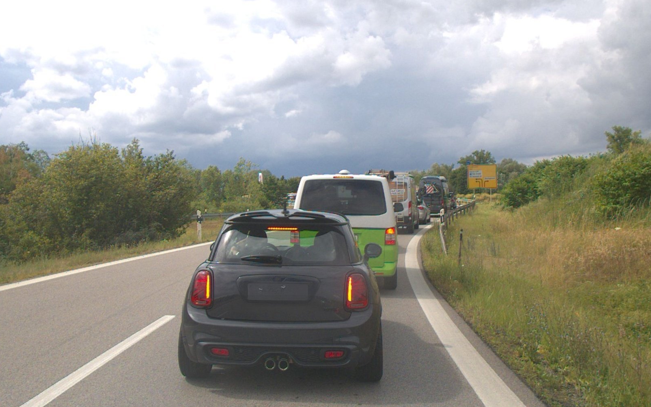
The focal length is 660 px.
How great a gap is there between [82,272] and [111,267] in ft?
3.86

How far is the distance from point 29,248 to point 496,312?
1814 cm

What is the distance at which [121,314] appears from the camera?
8.77 metres

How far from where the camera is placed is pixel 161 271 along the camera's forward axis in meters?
14.0

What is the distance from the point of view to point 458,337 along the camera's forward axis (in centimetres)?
752

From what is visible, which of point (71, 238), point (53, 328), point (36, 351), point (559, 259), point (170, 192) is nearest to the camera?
point (36, 351)

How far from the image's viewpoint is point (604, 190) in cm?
2520

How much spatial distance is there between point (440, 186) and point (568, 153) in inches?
856

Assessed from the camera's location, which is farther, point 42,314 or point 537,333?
point 42,314

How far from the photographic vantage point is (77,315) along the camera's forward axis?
338 inches

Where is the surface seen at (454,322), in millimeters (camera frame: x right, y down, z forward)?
(1632, 1437, 8374)

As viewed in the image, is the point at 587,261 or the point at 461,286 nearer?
the point at 461,286

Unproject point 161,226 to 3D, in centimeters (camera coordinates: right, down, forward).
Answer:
(-801, 108, 3179)

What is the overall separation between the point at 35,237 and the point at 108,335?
1676cm

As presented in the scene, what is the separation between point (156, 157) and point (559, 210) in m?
20.1

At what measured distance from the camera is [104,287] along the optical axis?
11.3 metres

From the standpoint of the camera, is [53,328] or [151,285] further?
[151,285]

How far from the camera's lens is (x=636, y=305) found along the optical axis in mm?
10161

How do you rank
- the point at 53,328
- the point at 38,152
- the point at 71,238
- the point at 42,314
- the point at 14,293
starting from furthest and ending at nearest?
the point at 38,152 > the point at 71,238 > the point at 14,293 > the point at 42,314 > the point at 53,328

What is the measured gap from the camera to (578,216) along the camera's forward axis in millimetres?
27141

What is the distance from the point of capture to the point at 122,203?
2928 cm

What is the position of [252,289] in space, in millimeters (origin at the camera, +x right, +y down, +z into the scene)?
(-592, 665, 5278)

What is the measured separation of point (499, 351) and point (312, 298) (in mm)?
2723
